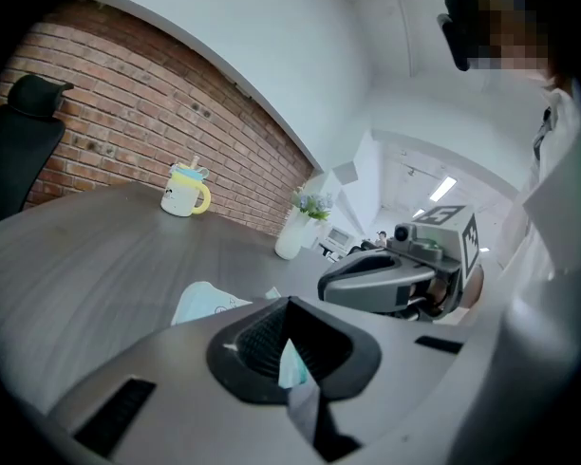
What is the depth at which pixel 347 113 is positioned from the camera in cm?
118.8

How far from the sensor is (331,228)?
8.073ft

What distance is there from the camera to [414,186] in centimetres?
299.1

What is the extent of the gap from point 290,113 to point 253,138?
288 millimetres

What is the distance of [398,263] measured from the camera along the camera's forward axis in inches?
5.00

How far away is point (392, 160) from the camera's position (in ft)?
8.704

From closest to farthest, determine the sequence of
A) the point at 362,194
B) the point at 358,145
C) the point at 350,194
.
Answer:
the point at 358,145
the point at 350,194
the point at 362,194

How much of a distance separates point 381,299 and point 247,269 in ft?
1.098

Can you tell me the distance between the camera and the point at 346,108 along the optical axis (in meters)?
1.136

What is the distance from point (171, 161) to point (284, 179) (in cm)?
87.6

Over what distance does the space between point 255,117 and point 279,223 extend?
3.203ft

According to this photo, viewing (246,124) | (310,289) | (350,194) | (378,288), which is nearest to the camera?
(378,288)

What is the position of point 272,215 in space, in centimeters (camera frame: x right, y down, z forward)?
(-16.6, -15.7, 133.5)

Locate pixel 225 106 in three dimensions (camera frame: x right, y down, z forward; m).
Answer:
(-0.356, -0.694, 0.586)

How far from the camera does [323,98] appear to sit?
867 mm

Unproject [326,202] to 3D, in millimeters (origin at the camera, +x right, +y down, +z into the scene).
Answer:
(130, -108, 505)

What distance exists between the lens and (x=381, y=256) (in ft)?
0.503

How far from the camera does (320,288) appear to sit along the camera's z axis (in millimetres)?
121

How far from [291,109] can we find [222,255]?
96.7cm

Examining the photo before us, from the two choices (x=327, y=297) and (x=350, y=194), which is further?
(x=350, y=194)

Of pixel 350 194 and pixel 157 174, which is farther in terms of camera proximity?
pixel 350 194

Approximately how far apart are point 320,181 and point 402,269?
1.405 metres

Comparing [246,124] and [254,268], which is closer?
[254,268]
